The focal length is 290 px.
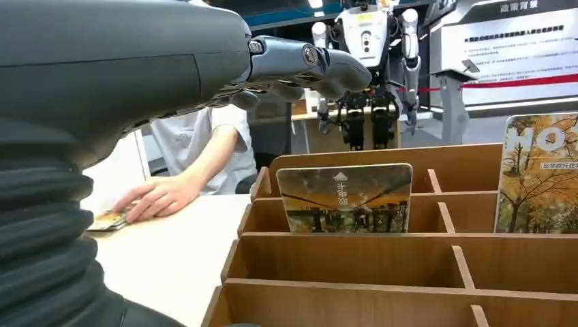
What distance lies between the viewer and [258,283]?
112 millimetres

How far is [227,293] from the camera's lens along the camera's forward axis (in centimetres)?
11.6

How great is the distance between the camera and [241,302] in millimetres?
116

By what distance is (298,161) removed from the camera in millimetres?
165

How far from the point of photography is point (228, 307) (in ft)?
0.387

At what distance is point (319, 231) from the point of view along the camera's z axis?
0.413 feet

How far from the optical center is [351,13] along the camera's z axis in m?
1.836

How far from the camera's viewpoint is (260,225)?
152 mm
